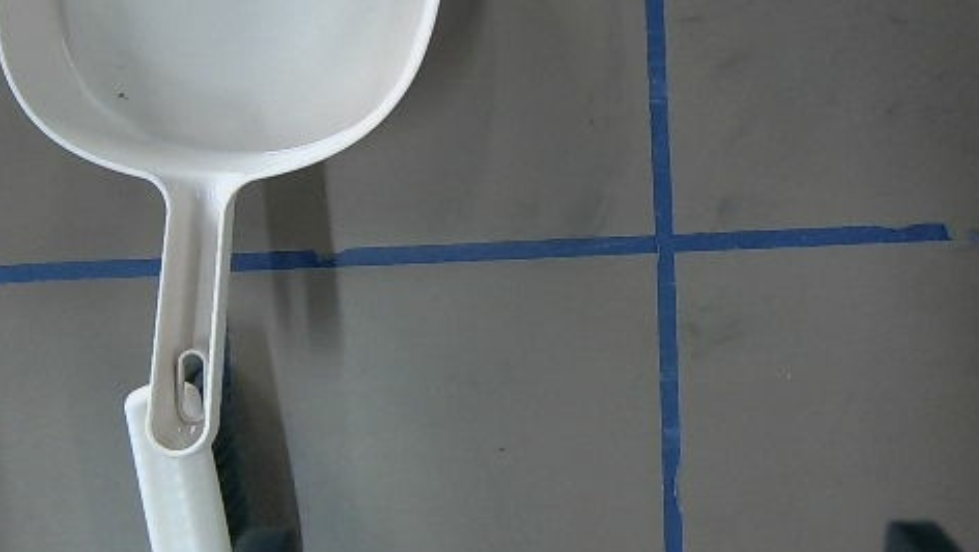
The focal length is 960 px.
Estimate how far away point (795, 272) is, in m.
0.519
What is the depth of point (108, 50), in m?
0.515
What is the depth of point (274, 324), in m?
0.523
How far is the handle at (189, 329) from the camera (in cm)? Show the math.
Actual size ≈ 12.5 cm
Edge pixels: (182, 454), (199, 185)
Size in the image = √((199 - 182)² + (454 - 185)²) = 270 px
Distance from the camera = focal length × actual size / size in the image = 960 × 12.5 / 270 = 44.4 cm
